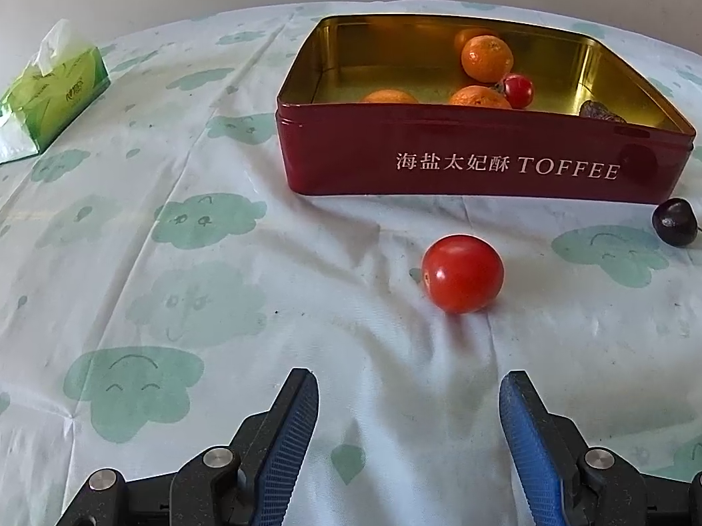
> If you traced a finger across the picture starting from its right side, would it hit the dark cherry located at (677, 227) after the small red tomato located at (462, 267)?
No.
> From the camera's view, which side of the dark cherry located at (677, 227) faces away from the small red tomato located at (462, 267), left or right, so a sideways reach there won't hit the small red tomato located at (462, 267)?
Right.
